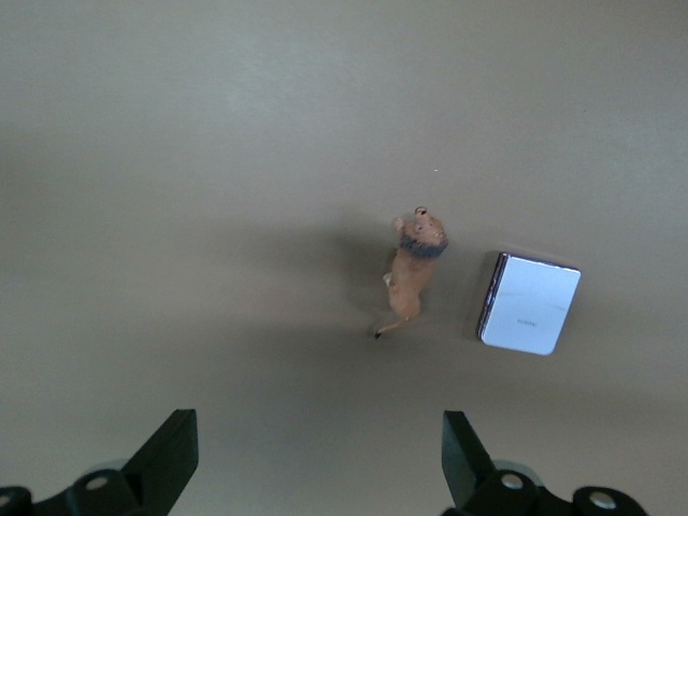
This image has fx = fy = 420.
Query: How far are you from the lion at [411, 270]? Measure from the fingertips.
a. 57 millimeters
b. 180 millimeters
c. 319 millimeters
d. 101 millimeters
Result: b
